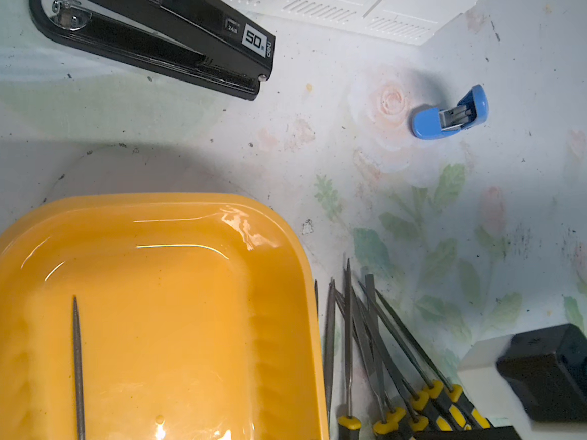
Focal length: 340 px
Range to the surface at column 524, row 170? 17.1 inches
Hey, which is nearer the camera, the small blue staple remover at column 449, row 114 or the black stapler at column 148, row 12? The black stapler
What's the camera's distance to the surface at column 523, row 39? 18.1 inches
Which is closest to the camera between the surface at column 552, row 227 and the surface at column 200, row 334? The surface at column 200, row 334
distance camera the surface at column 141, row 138 8.5 inches
